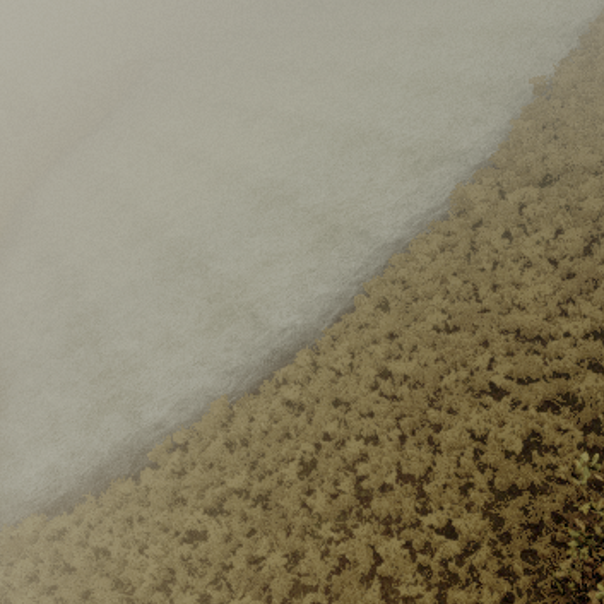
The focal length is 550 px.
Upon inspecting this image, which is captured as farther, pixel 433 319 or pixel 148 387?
pixel 148 387

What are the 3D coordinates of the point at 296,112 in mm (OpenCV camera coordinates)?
(-399, -11371, 32546)

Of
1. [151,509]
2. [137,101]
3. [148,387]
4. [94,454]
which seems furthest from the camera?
[137,101]

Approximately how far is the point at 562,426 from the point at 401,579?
14.8ft

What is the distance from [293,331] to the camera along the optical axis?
17.7m

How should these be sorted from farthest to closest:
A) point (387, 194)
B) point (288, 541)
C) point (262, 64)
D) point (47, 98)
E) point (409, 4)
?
point (47, 98) → point (262, 64) → point (409, 4) → point (387, 194) → point (288, 541)

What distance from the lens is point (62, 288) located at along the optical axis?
2669cm

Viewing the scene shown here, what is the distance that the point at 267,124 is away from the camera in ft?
108

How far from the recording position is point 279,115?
109 ft

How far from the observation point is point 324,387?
1479 cm

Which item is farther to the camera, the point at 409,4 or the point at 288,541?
the point at 409,4

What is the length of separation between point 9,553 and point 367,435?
10259 mm

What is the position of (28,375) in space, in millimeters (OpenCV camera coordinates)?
(-11262, 2986, 21879)

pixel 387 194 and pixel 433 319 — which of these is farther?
pixel 387 194

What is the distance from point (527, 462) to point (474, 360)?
3322mm

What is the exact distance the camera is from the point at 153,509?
544 inches

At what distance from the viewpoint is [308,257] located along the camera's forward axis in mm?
20710

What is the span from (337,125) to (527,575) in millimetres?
23420

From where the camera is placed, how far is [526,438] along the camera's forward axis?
12104mm

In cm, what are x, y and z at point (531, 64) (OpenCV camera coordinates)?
(1014, -1064, 2488)

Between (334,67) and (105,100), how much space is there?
26.7m

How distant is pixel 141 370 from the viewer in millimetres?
19476

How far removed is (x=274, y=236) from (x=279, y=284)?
337 centimetres
